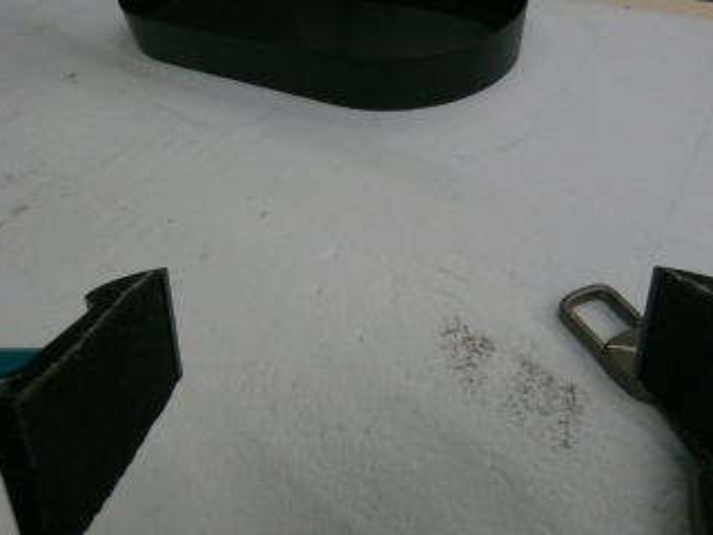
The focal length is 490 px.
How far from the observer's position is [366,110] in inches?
10.52

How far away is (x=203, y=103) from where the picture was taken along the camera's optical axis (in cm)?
28.8

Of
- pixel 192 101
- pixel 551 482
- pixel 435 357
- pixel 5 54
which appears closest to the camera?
pixel 551 482

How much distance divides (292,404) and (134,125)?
0.678 ft

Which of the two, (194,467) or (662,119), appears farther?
(662,119)

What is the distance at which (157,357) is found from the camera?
8.2cm

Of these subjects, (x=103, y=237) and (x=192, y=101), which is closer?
(x=103, y=237)

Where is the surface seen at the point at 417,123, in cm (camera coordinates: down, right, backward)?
(-7.6, 3.2, -25.5)

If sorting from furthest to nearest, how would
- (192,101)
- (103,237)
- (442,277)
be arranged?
(192,101) > (103,237) > (442,277)

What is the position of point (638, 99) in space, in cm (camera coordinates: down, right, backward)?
(-8.8, 14.7, -25.2)

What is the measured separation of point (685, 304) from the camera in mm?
79

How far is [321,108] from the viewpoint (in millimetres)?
273

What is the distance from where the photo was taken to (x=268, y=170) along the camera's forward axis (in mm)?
239

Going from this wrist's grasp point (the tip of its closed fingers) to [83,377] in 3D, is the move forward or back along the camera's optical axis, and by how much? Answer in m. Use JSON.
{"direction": "back", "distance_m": 0.048}

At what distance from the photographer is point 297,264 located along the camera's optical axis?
0.197 metres

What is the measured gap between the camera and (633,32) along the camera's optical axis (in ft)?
0.983

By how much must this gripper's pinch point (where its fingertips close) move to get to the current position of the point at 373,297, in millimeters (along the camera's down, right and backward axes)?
(5, -2, -70)

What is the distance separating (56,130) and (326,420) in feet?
0.823

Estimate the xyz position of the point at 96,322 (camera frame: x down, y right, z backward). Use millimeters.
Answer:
(8, -37, -68)

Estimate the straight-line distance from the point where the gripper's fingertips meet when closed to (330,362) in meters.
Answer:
0.062

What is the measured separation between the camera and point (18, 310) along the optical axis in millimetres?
193

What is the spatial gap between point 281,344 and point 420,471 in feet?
0.209

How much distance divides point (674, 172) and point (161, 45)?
0.308m

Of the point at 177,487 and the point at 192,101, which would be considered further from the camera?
the point at 192,101

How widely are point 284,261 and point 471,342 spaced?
8.1 centimetres

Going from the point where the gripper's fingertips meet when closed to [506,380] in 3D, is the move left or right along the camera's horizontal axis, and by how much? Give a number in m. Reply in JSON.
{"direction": "right", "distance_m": 0.040}

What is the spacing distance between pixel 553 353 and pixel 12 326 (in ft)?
0.664
